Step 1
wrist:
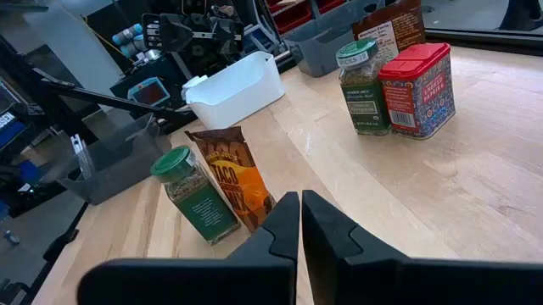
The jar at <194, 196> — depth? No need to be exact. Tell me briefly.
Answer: Looks like 0.27 m.
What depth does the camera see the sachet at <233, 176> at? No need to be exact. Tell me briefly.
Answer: Depth: 0.26 m.
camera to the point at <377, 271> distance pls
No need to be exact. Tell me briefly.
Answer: Roughly 0.04 m.
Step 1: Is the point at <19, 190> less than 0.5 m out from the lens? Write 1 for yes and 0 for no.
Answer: 0
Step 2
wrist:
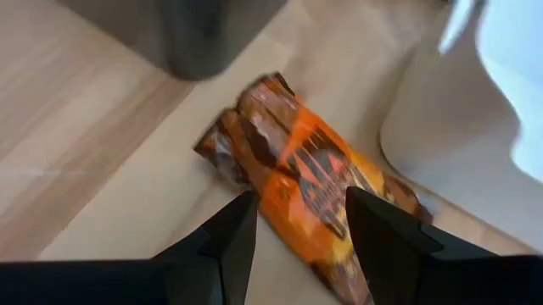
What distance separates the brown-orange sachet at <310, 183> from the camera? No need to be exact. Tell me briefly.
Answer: Estimated at 0.13 m.
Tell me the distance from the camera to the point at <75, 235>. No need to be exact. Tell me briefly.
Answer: 0.13 m.
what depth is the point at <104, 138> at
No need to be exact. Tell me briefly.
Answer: 0.14 m or so.
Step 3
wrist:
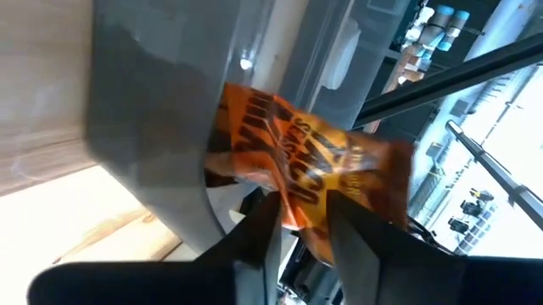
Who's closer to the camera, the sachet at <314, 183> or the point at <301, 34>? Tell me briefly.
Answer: The sachet at <314, 183>, it seems.
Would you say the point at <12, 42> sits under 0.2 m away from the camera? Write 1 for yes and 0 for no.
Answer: 1
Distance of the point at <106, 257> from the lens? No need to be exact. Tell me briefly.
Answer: About 0.15 m from the camera.
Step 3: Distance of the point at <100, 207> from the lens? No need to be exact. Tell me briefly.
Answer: Maybe 0.13 m.
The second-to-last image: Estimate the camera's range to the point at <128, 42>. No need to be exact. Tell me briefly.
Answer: Its depth is about 0.16 m.
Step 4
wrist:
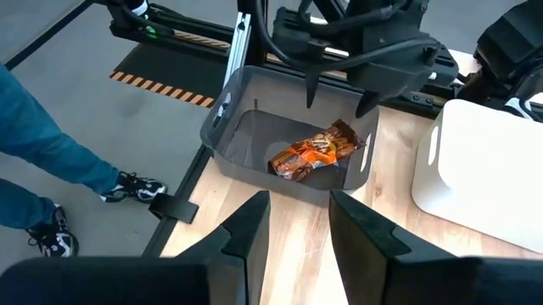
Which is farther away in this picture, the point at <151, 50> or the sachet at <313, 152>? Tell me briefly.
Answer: It would be the point at <151, 50>.
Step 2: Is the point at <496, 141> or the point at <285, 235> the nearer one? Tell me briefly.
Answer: The point at <496, 141>, by the look of it.
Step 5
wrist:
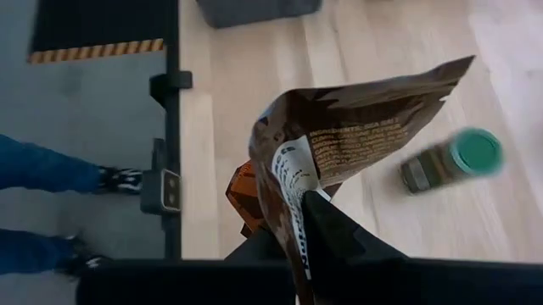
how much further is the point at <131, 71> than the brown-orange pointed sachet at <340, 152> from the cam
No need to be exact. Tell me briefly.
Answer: 1.24 m, approximately.
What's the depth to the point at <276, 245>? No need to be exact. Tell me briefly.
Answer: I'd estimate 0.06 m.
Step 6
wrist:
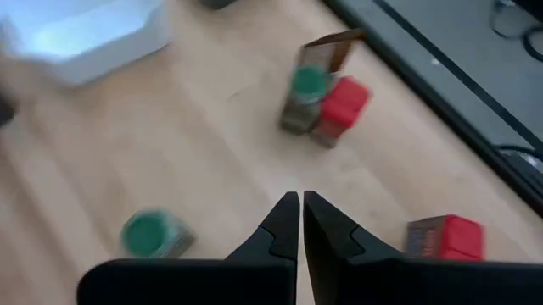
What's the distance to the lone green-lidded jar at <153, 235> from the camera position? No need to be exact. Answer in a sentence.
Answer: The camera is 0.25 m from the lone green-lidded jar at <153, 235>.
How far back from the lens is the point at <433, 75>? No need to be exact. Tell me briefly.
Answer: It's roughly 1.57 m from the lens.
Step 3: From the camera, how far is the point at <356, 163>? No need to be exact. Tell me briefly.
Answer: Its depth is about 0.10 m.
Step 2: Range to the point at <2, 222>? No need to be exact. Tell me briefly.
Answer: It's about 0.12 m away.
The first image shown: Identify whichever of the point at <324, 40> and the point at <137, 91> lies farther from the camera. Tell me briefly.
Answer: My answer is the point at <137, 91>.
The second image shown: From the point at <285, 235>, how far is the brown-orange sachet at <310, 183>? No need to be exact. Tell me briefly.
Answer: Roughly 0.03 m in a straight line.
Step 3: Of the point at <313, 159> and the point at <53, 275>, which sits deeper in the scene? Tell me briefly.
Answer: The point at <313, 159>.
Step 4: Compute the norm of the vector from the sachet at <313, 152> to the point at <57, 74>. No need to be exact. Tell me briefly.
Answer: Around 1.83 m.
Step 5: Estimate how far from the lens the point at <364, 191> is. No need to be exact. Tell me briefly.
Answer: Looks like 0.33 m.
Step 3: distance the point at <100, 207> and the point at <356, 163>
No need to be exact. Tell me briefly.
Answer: I'd say 0.12 m.
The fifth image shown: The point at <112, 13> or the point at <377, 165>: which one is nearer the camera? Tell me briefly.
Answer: The point at <377, 165>, I think.
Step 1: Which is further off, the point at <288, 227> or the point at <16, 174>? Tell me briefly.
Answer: The point at <16, 174> is deeper.
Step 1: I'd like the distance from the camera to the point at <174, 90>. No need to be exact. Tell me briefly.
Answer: Maybe 2.60 m.
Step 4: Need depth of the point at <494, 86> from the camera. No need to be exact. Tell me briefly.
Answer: About 0.37 m from the camera.
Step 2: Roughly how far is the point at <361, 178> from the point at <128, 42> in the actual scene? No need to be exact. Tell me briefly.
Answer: That's roughly 0.16 m.
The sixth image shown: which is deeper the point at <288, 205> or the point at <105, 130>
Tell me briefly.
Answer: The farther one is the point at <105, 130>.
